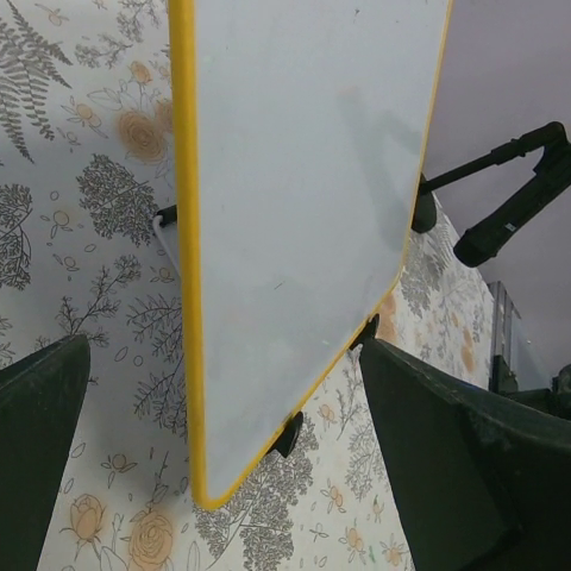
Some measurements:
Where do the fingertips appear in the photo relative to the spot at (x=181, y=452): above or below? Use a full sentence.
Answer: In the photo, the fingertips are above the spot at (x=181, y=452).
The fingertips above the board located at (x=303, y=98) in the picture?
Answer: No.
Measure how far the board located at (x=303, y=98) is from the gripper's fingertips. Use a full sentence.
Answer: Measured at the fingertips, my distance to the board is 4.7 inches.
